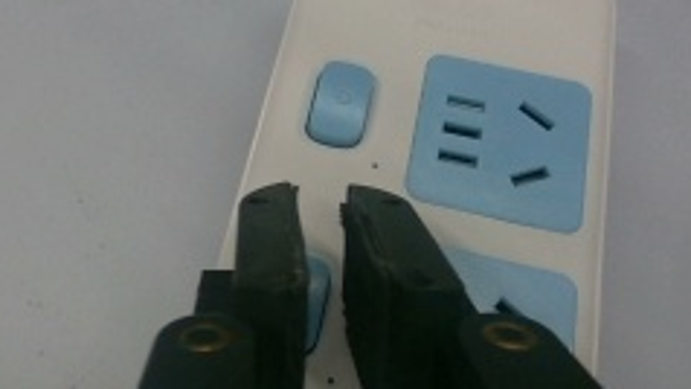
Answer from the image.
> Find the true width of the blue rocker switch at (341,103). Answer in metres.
around 0.010 metres
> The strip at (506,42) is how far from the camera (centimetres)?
around 13.3 centimetres
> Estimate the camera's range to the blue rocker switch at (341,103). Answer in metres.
around 0.127 metres
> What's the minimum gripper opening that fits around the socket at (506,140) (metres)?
around 0.033 metres
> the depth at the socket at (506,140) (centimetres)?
around 12.4 centimetres
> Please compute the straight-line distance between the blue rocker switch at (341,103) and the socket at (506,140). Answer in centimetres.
around 3.3 centimetres
